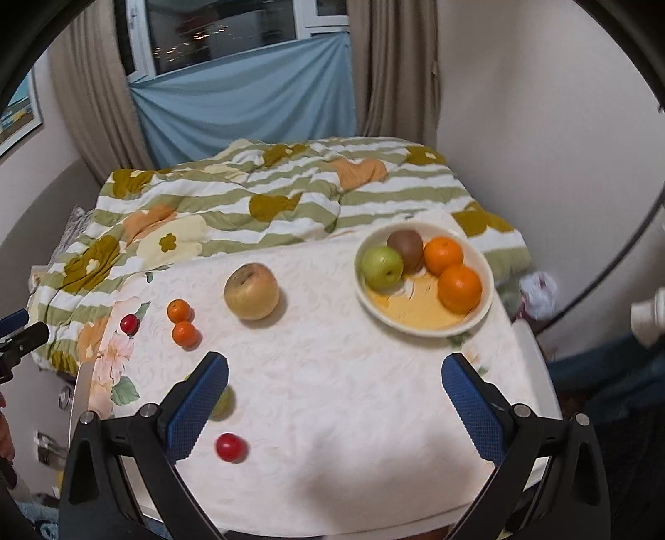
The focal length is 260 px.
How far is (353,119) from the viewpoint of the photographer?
1322mm

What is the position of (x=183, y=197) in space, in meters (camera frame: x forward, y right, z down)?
(0.821, -0.581, -0.337)

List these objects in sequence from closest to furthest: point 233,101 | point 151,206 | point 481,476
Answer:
point 481,476 → point 151,206 → point 233,101

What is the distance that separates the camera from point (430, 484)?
187 mm

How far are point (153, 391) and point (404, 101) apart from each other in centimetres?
157.3

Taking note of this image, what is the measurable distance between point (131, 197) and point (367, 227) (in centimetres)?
100.8

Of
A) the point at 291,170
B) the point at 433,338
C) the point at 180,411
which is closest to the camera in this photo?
the point at 180,411

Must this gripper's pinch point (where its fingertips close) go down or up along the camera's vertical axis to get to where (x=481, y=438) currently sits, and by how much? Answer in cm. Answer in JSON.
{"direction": "down", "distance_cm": 1.7}

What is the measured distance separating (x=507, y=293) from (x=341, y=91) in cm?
135.4

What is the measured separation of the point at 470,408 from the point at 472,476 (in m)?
0.214

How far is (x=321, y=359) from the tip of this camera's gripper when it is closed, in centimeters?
17.0

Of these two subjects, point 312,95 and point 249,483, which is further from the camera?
point 312,95

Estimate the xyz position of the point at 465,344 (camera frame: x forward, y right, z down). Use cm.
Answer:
(28.4, 16.6, 7.6)

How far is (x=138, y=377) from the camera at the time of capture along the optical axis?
0.274 m

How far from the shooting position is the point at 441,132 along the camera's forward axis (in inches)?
43.25

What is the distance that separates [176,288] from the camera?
37.4 centimetres

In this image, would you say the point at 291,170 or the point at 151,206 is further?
the point at 291,170

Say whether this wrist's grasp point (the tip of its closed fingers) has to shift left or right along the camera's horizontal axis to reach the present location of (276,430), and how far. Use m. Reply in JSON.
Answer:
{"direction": "left", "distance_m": 0.063}

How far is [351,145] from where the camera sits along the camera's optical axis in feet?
3.589

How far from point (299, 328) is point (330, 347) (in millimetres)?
48

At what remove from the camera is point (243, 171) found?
98.4cm

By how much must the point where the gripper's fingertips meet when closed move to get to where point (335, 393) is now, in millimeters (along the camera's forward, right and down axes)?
(134, 1, 84)

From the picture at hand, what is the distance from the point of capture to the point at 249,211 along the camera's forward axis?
2.455ft

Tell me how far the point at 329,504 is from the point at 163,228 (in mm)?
893

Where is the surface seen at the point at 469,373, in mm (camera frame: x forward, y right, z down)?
(86, 53, 35)

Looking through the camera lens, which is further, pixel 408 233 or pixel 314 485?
pixel 408 233

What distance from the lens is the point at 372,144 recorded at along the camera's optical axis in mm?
1099
